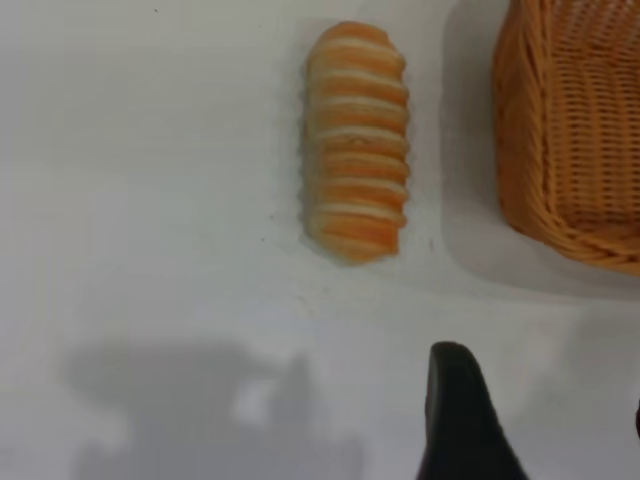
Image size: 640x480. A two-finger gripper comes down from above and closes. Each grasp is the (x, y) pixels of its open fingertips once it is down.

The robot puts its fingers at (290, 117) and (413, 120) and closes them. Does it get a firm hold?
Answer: Yes

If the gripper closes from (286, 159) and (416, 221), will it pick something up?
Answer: Yes

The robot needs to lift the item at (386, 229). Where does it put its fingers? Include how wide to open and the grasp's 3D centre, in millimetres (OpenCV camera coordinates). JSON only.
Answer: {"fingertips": [[288, 141], [416, 153]], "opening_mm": 83, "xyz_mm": [17, -63, 383]}

